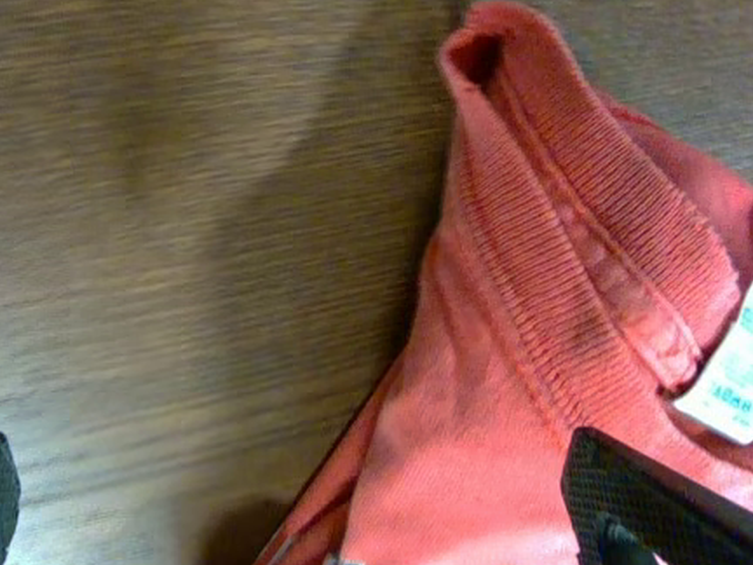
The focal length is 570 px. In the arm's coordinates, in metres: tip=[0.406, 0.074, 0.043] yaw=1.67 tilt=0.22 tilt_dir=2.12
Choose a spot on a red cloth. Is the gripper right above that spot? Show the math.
Red cloth: at (596, 253)
Spot straight below the gripper: (248, 317)
Error right in the picture ~ 0.074 m
Error up in the picture ~ 0.024 m
Picture right, in the arm's axes = (cos(yaw), sin(yaw)) = (cos(1.67), sin(1.67)) = (-0.099, 0.995)
Picture up, in the arm's axes = (-sin(yaw), cos(yaw)) = (-0.995, -0.099)
Move = error right * picture right + error up * picture up = 0.074 * (-0.099, 0.995) + 0.024 * (-0.995, -0.099) = (-0.031, 0.071) m
New position = tip + move = (0.406, 0.074) + (-0.031, 0.071) = (0.375, 0.145) m
Length of the move = sqrt((-0.031)**2 + 0.071**2) = 0.077 m
Lined up (within 0.02 m)? 0.077 >= 0.02, so no
